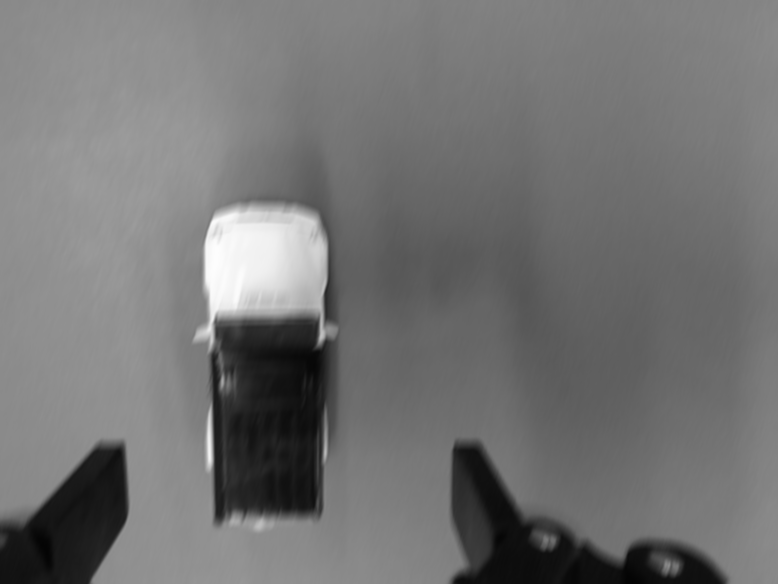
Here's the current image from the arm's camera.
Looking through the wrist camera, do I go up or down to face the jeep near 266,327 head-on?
up

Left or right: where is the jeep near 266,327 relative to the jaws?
left

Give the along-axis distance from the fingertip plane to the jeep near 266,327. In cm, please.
5.2

